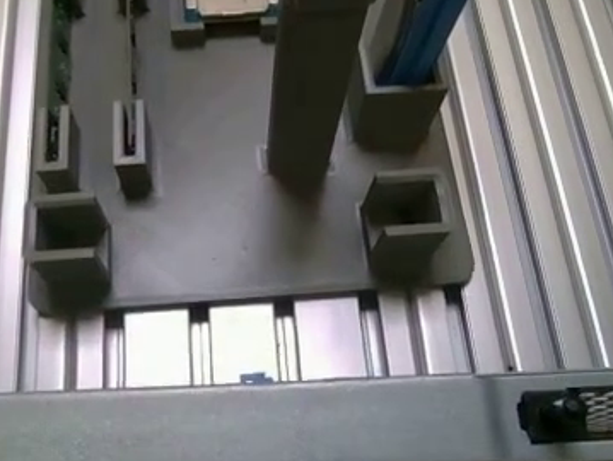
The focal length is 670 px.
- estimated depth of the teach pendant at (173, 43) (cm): no teach pendant in view
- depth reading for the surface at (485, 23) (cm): 39.4
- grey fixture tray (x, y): (243, 202)
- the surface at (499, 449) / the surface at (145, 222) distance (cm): 22.7
